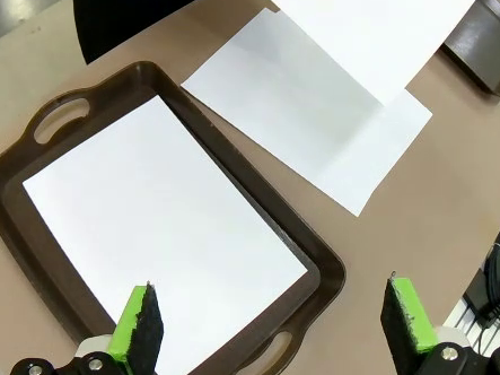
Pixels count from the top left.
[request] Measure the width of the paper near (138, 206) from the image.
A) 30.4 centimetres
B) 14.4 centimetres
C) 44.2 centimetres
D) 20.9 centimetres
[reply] D
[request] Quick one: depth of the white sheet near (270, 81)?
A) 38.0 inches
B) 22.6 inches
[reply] B
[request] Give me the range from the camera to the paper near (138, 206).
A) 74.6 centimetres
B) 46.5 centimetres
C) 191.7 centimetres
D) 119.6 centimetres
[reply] B
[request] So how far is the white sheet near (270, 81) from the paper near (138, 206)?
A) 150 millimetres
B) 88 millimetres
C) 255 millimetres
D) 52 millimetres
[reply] C
